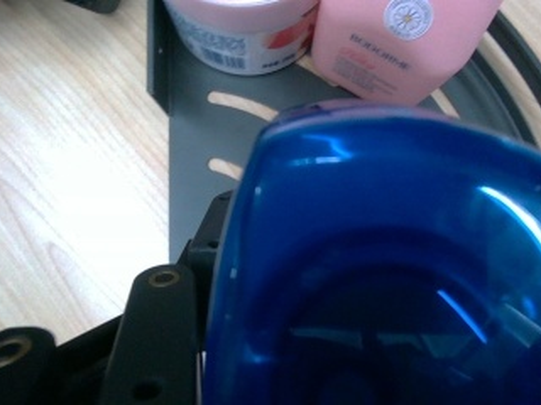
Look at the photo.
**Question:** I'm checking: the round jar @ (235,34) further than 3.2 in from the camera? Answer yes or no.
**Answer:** yes

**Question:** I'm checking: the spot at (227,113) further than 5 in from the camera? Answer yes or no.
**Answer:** yes

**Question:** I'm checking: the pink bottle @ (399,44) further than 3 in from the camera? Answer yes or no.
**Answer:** yes

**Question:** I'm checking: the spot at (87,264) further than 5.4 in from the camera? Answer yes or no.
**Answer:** yes

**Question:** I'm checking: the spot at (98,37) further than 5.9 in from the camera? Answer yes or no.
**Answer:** yes

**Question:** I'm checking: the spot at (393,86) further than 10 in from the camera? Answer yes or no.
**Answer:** no

